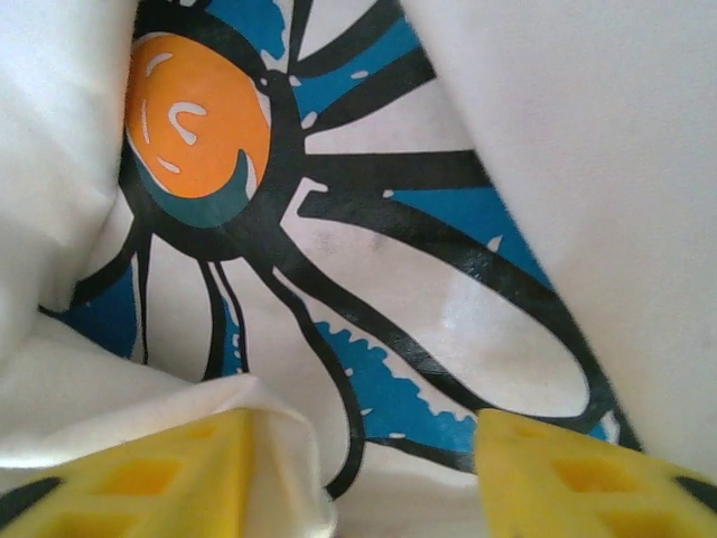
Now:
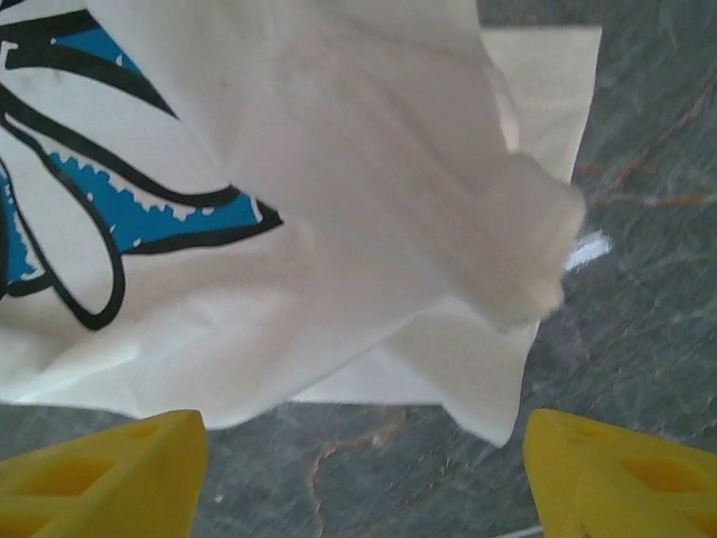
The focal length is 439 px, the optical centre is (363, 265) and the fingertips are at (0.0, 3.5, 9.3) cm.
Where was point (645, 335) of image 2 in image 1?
out of view
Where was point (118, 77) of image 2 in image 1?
[476, 263]
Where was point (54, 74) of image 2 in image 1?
[374, 238]
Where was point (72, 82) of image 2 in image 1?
[399, 253]
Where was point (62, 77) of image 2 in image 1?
[385, 244]
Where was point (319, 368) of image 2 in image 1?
out of view
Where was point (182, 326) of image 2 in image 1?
out of view
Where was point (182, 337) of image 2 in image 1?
out of view
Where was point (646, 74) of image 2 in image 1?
out of view
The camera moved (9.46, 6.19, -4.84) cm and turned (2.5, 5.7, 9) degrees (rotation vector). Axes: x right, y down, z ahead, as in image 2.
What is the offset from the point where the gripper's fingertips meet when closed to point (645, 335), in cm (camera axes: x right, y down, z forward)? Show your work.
Match in image 1: out of view, so can't triangulate
Depth ≈ 15.8 cm
Right of the camera ≈ 10.3 cm
Down from the camera ≈ 2.6 cm
Offset = (right, down, depth) − fingertips = (10.3, 2.6, 15.8) − (0.0, 3.5, 9.3) = (10.3, -0.9, 6.5) cm
If I closed now, would that point be between the fingertips? no
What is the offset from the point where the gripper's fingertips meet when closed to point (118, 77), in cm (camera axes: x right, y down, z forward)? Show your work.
Match in image 1: (476, 263)
Lens distortion: small
Without the rotation = (476, 263) rotated by (-2.5, -5.7, -9) degrees = (430, 268)
Shift in x = 430 − 118 = 312 px
Pixels from centre = 430 − 363 = 67 px
Depth = (focal length × move right − pixels from centre × move ahead) ÷ shift = (439 × 9.46 − 67 × (-4.84)) ÷ 312 = (4152.94 − (-324.28)) ÷ 312 = 4477.22 ÷ 312 = 14.4 cm
Right of the camera = (x − centre x) × depth ÷ focal length = (118 − 363) × 14.4 ÷ 439 = -8.0 cm
Down from the camera = (y − centre y) × depth ÷ focal length = (77 − 265) × 14.4 ÷ 439 = -6.2 cm
Offset = (right, down, depth) − fingertips = (-8.0, -6.2, 14.4) − (0.0, 3.5, 9.3) = (-8.0, -9.7, 5.1) cm
If I closed now, would that point be between the fingertips? no
